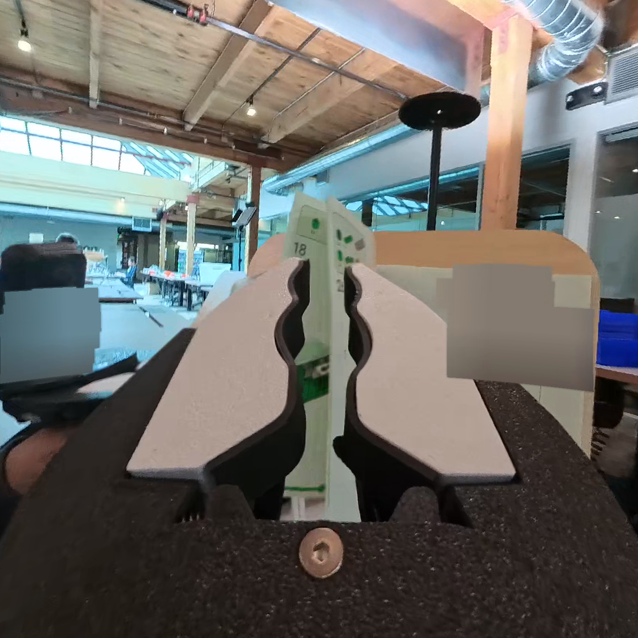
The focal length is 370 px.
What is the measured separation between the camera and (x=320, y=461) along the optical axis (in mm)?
172

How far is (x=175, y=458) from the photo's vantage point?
0.220ft

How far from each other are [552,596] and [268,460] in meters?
0.045

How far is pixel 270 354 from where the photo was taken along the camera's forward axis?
0.286ft

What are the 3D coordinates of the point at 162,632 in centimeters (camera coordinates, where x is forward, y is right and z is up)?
(4.6, -1.8, -3.5)

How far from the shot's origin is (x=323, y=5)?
1862 mm

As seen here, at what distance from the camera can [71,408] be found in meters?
0.205

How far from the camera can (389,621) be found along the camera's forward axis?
0.046 m

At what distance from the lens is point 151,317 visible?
6.763ft

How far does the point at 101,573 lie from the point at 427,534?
43 millimetres

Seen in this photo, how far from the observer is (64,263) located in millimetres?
248

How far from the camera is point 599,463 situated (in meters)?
2.210

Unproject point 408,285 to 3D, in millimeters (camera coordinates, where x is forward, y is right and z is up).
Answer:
(332, 81, 32)

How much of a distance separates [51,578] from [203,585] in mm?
22

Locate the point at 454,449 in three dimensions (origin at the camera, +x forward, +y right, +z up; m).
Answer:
(0.068, 0.024, -0.023)
